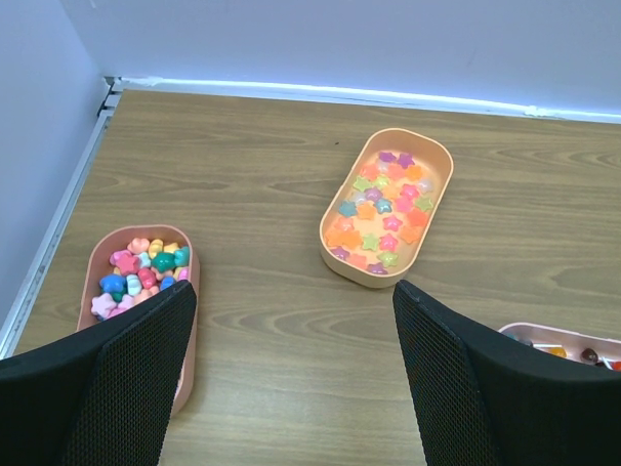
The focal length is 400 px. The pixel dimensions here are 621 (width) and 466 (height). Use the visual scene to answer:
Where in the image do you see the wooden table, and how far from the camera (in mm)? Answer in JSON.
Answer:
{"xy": [246, 154], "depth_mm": 512}

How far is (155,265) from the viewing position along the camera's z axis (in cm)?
40.6

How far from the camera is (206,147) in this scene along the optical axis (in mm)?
516

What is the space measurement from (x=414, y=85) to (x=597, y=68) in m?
0.226

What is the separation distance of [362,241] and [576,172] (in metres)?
0.295

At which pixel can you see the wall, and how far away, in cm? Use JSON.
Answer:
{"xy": [337, 31], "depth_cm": 50.2}

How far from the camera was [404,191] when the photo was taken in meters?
0.475

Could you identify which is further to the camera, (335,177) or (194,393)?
(335,177)

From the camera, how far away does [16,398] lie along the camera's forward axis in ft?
0.197

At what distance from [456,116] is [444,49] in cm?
8.7

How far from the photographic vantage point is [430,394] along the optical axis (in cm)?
10.7

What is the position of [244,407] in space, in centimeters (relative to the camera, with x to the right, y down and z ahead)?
(-6.2, 16.3, 37.0)

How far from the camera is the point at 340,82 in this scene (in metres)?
0.567

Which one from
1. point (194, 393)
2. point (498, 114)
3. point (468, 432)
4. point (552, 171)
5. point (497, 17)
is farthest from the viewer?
point (498, 114)

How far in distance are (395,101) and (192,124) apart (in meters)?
0.280

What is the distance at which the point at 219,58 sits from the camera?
1.816 ft

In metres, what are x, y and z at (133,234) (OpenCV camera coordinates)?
(-0.185, 0.001, 0.417)

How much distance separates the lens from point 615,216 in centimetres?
47.1

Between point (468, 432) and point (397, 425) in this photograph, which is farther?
point (397, 425)
